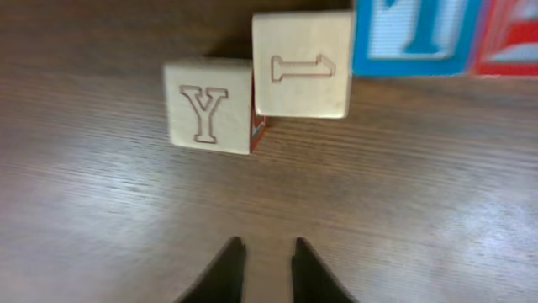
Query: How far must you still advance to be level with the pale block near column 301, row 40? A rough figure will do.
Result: 2 centimeters
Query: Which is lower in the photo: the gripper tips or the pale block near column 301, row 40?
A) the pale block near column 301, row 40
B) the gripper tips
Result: B
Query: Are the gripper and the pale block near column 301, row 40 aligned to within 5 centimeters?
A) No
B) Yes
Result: A
